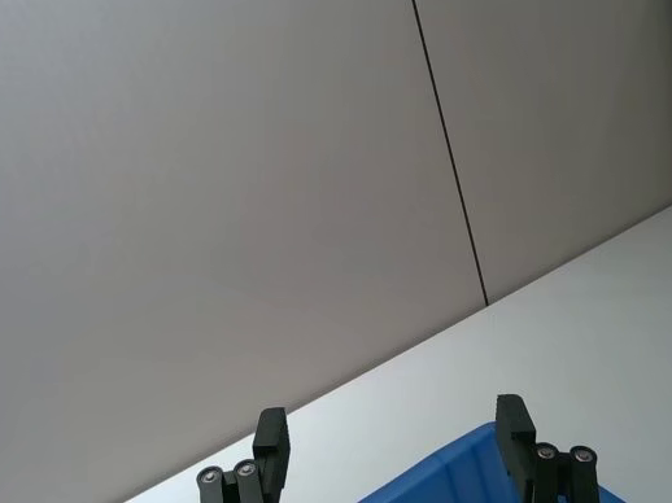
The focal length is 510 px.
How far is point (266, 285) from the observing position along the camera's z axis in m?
0.52

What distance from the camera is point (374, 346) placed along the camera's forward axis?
585 mm

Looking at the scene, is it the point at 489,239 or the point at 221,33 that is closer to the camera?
the point at 221,33

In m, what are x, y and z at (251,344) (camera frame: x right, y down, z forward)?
(-0.085, 0.093, 0.522)

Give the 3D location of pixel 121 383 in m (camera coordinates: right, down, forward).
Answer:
(-0.194, 0.119, 0.474)

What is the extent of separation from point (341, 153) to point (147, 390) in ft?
0.98

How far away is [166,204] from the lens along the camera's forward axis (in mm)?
474

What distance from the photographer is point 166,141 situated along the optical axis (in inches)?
18.40

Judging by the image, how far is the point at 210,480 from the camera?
5.87 inches

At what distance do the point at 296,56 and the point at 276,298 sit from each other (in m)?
0.24

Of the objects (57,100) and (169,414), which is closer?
(57,100)

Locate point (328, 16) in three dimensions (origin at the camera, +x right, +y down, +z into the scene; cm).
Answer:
(-0.7, -23.7, 51.1)

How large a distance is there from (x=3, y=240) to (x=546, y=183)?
1.960ft

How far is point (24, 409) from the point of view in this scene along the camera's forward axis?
44.4cm

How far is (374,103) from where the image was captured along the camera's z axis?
543mm

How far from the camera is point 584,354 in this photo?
1.589ft

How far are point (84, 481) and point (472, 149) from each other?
0.53 m

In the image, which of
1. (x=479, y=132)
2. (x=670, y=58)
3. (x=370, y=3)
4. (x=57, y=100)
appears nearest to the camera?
(x=57, y=100)

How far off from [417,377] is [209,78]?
36.0 centimetres

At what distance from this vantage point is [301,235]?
530 millimetres

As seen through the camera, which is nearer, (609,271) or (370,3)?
(370,3)

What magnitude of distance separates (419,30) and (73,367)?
480 mm

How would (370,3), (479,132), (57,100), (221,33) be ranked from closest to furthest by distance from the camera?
(57,100) < (221,33) < (370,3) < (479,132)
